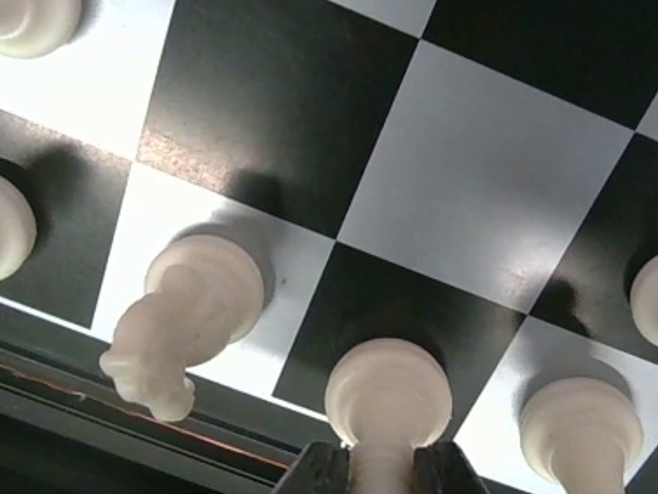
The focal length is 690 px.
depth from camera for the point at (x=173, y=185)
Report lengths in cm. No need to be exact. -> 10 centimetres
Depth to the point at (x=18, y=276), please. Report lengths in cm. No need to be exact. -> 11 centimetres
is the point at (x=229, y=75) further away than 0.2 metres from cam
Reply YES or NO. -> NO
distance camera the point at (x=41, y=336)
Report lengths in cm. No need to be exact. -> 12 centimetres
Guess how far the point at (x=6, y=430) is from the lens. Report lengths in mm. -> 175 millimetres
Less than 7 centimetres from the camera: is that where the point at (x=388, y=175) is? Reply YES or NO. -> NO
